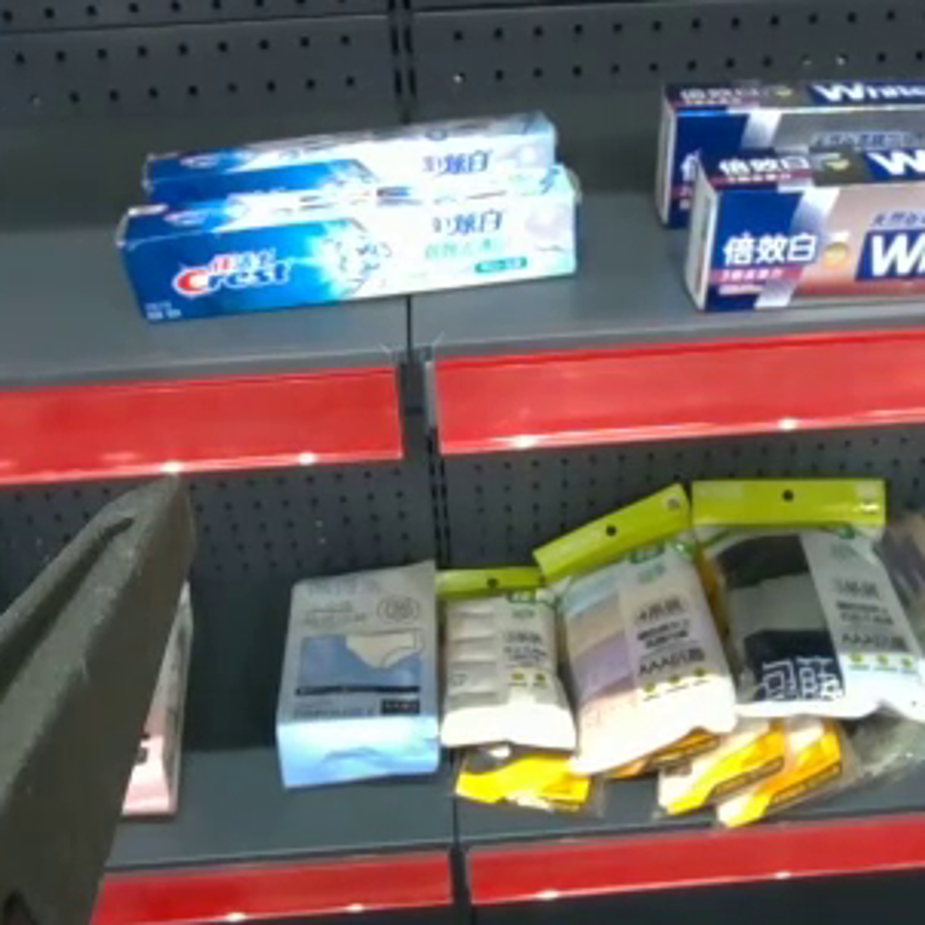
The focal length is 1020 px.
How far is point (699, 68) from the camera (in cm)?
65.1
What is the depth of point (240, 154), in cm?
48.7
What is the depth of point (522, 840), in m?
0.728
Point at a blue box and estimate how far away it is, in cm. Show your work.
Location: (268, 249)
Endpoints: (127, 267), (574, 215)
Apparent size = √((574 − 127)² + (267 − 215)²) = 450 px
Real size ≈ 19.4 cm
Depth = focal length × real size / apparent size = 1020 × 19.4 / 450 = 44.0 cm
